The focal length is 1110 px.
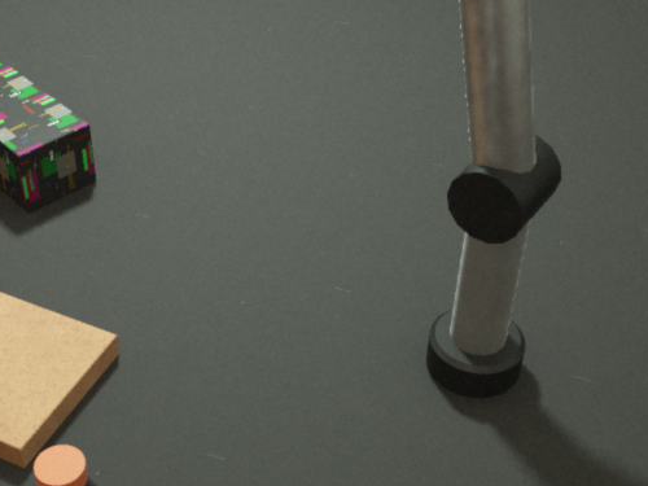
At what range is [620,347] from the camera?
90.6cm

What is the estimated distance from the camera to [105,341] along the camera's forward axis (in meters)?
0.858

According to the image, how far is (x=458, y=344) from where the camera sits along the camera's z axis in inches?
33.41

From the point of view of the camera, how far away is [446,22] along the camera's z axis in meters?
1.308

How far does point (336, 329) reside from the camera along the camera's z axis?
909 millimetres

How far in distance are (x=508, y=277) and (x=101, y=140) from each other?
0.485 m

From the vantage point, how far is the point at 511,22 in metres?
0.684

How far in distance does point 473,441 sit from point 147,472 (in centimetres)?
24.0

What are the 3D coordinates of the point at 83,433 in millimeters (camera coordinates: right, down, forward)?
(-179, 142, 814)

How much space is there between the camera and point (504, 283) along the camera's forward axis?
0.800 meters

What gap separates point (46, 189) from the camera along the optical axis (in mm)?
1010

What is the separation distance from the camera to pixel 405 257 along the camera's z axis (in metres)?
0.983

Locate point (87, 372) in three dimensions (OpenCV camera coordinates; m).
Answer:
(-0.180, 0.099, 0.836)

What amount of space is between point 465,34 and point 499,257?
166mm

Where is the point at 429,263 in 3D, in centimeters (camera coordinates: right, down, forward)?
(9.2, 1.8, 97.7)
